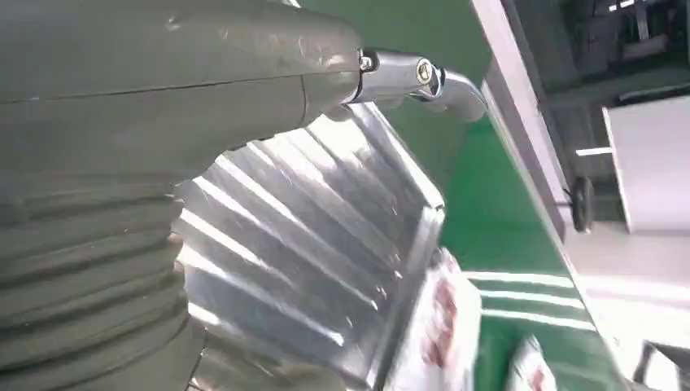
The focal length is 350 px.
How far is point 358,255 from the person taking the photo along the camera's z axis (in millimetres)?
327

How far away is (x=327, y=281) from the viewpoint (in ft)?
0.98

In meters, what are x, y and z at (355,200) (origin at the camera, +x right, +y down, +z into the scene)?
(0.004, 0.003, 0.321)

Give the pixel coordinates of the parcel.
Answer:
(435, 325)

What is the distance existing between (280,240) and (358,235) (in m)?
0.09

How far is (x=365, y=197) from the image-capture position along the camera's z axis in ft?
1.09

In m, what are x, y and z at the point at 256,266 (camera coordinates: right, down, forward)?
(-0.068, 0.050, 0.249)

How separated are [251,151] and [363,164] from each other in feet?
0.38

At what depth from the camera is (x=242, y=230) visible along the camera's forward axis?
242 millimetres

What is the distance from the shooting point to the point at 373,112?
0.33 meters

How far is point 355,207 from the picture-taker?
32.1 centimetres

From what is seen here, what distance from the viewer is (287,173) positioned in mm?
268

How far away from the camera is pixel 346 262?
0.32 meters
